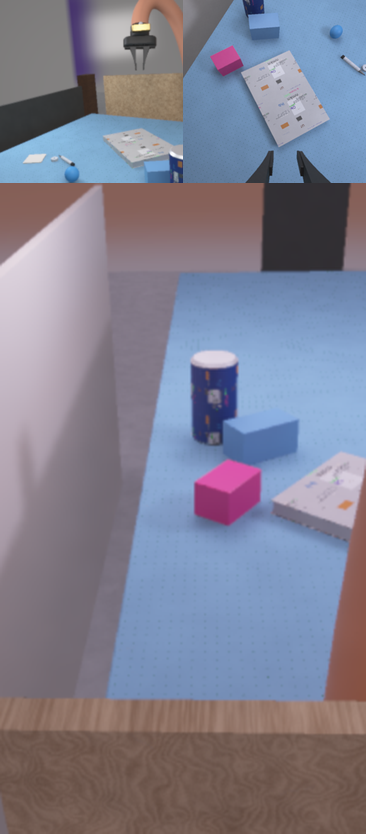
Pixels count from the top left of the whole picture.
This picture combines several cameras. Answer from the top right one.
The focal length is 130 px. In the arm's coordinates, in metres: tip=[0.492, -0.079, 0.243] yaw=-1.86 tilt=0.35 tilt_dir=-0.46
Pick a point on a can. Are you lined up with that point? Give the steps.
Can: at (253, 3)
Spot straight below the gripper: (276, 139)
Offset right in the image ≈ -0.072 m
Offset up in the image ≈ 0.396 m
Image right, in the arm's axes = (cos(yaw), sin(yaw)) = (cos(-1.86), sin(-1.86)) = (-0.285, -0.958)
Image up, in the arm's axes = (-sin(yaw), cos(yaw)) = (0.958, -0.285)
Move = offset right × image right + offset up × image up = -0.072 × (-0.285, -0.958) + 0.396 × (0.958, -0.285) = (0.400, -0.044) m
Target = tip + move = (0.492, -0.079) + (0.400, -0.044) = (0.892, -0.123) m
Distance to move = √(0.400² + (-0.044)²) = 0.402 m
Lined up (within 0.02 m)? 0.402 ≥ 0.02, so no
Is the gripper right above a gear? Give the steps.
Gear: at (365, 68)
Spot straight below the gripper: (276, 139)
Offset right in the image ≈ 0.290 m
Offset up in the image ≈ 0.225 m
Image right, in the arm's axes = (cos(yaw), sin(yaw)) = (cos(-1.86), sin(-1.86)) = (-0.285, -0.958)
Image up, in the arm's axes = (-sin(yaw), cos(yaw)) = (0.958, -0.285)
Move = offset right × image right + offset up × image up = 0.290 × (-0.285, -0.958) + 0.225 × (0.958, -0.285) = (0.133, -0.342) m
Target = tip + move = (0.492, -0.079) + (0.133, -0.342) = (0.625, -0.421) m
Distance to move = √(0.133² + (-0.342)²) = 0.367 m
Lined up (within 0.02 m)? 0.367 ≥ 0.02, so no
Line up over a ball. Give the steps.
Ball: at (336, 32)
Spot straight below the gripper: (276, 139)
Offset right in the image ≈ 0.190 m
Offset up in the image ≈ 0.334 m
Image right, in the arm's axes = (cos(yaw), sin(yaw)) = (cos(-1.86), sin(-1.86)) = (-0.285, -0.958)
Image up, in the arm's axes = (-sin(yaw), cos(yaw)) = (0.958, -0.285)
Move = offset right × image right + offset up × image up = 0.190 × (-0.285, -0.958) + 0.334 × (0.958, -0.285) = (0.266, -0.277) m
Target = tip + move = (0.492, -0.079) + (0.266, -0.277) = (0.758, -0.356) m
Distance to move = √(0.266² + (-0.277)²) = 0.384 m
Already lined up (within 0.02 m)? 0.384 ≥ 0.02, so no
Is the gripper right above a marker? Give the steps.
Marker: at (352, 64)
Spot straight below the gripper: (276, 139)
Offset right in the image ≈ 0.245 m
Offset up in the image ≈ 0.235 m
Image right, in the arm's axes = (cos(yaw), sin(yaw)) = (cos(-1.86), sin(-1.86)) = (-0.285, -0.958)
Image up, in the arm's axes = (-sin(yaw), cos(yaw)) = (0.958, -0.285)
Move = offset right × image right + offset up × image up = 0.245 × (-0.285, -0.958) + 0.235 × (0.958, -0.285) = (0.155, -0.302) m
Target = tip + move = (0.492, -0.079) + (0.155, -0.302) = (0.647, -0.381) m
Distance to move = √(0.155² + (-0.302)²) = 0.339 m
Lined up (within 0.02 m)? 0.339 ≥ 0.02, so no
